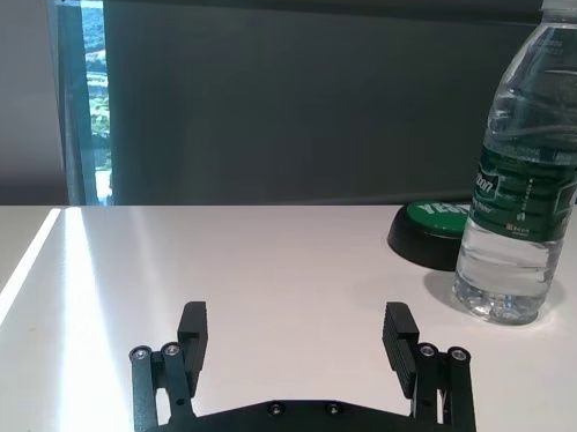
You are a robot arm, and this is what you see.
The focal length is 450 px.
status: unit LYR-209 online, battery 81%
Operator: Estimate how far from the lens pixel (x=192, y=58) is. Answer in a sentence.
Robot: The scene depth at pixel (x=192, y=58) is 82.1 cm.
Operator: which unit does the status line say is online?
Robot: The unit online is LYR-209.
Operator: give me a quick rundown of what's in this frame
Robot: An open black gripper faces a white table with a clear, green-labelled water bottle and a green-topped black button on the right, and a dark blind behind.
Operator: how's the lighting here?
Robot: Mostly even, with bright sunlight streaks at left
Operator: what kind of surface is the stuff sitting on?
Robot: It's sitting on a smooth, white tabletop.
